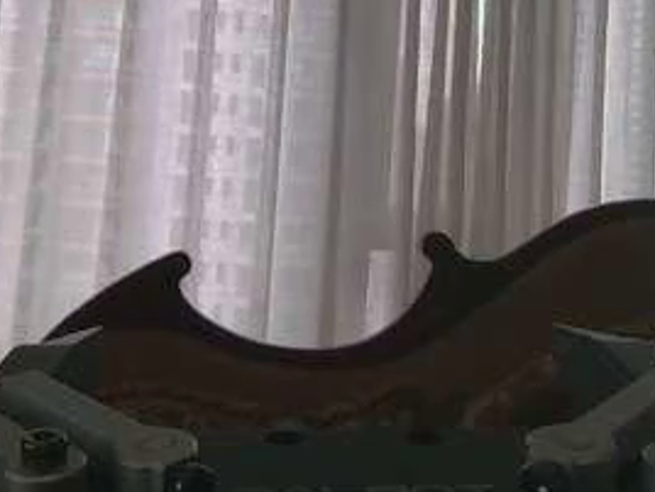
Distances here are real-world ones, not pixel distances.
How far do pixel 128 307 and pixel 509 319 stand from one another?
0.796m

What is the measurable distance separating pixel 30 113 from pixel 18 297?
1.584 ft

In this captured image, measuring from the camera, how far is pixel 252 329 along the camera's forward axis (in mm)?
2605

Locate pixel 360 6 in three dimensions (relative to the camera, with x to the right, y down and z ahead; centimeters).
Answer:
(9.2, -66.7, 262.7)

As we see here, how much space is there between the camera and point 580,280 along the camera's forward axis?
2091 mm

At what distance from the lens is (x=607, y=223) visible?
214.4 centimetres

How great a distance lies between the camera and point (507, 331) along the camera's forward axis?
206.9cm

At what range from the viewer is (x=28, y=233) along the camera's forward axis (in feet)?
8.256

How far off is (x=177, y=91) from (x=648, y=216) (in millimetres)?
1231

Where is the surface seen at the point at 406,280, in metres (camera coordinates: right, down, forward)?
(0.215, 0.087, 2.677)

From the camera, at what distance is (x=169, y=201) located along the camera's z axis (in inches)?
101.24

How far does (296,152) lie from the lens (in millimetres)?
2621

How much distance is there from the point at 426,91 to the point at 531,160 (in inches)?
14.24

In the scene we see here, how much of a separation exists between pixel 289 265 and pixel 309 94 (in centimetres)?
46.9

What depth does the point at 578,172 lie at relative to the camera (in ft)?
9.124

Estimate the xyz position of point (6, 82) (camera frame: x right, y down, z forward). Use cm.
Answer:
(-85.1, -43.3, 248.1)

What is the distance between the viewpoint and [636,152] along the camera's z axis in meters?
2.804

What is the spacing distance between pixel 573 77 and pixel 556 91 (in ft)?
0.224
